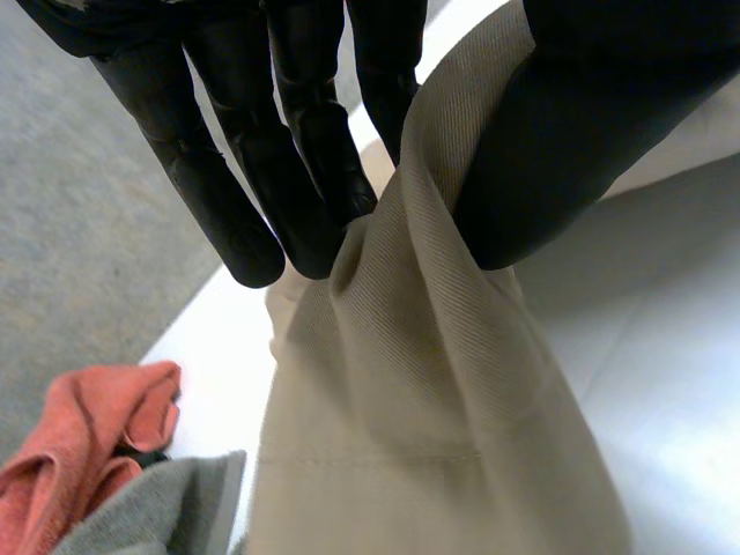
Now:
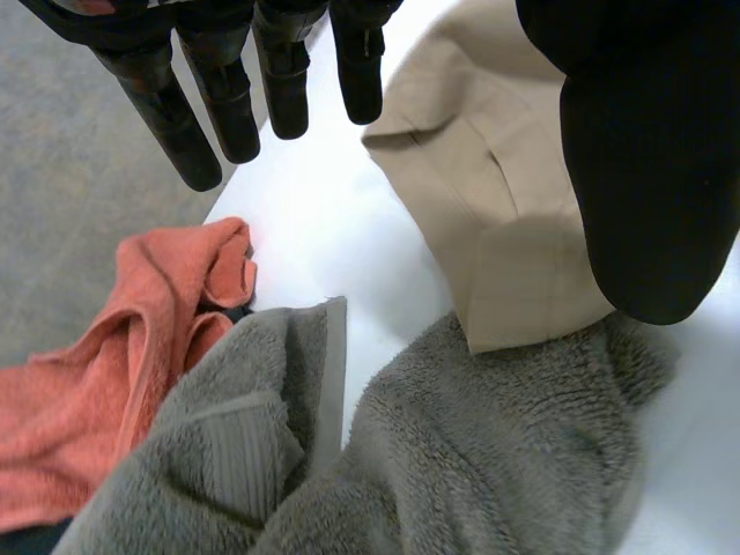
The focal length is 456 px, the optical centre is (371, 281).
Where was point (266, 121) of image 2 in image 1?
[214, 274]
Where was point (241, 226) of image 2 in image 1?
[173, 369]
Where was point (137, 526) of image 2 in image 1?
out of view
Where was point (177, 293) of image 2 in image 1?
[95, 436]
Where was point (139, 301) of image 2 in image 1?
[54, 446]
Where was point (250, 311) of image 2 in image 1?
[163, 457]
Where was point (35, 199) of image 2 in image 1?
out of view
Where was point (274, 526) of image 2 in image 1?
out of view
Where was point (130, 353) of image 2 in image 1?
[34, 497]
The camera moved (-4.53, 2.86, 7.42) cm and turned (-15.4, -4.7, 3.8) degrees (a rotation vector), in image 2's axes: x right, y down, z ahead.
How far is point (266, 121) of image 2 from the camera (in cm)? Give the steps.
Match in image 1: (214, 274)
Lens distortion: small
With the camera's turn undone = (214, 274) rotated by (15.4, 4.7, -3.8) degrees = (246, 159)
Disparity in y = 159 - 121 = 38 px
Pixels from centre = 159 - 281 = -122 px
Depth = (focal length * move down - pixels from centre * move ahead) / disparity = (456 * 2.86 - (-122) * 7.42) / 38 = (1304.16 - (-905.24)) / 38 = 2209.4 / 38 = 58.1 cm
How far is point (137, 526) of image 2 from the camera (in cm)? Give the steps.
Match in image 1: out of view, so can't triangulate
Estimated depth ≈ 18.5 cm
